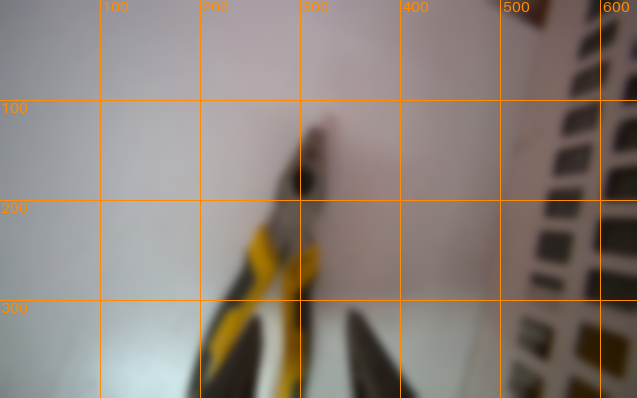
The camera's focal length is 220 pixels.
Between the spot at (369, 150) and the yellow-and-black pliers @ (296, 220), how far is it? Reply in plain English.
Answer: Around 0.058 m.
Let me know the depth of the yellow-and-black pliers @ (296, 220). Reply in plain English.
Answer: 0.110 m, roughly.
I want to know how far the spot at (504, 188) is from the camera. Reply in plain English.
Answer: Maybe 0.135 m.
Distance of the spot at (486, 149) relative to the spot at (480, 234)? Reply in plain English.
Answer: It comes to 0.049 m.
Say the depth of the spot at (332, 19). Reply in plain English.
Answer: Approximately 0.130 m.
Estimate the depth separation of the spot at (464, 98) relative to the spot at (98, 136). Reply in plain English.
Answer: Roughly 0.022 m.
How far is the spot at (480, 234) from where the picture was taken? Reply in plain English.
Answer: 0.132 m.
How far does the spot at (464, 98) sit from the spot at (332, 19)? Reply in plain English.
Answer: I'd say 0.091 m.
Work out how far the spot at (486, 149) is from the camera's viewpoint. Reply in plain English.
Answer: Roughly 0.135 m.
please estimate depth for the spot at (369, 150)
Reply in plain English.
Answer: About 0.129 m from the camera.
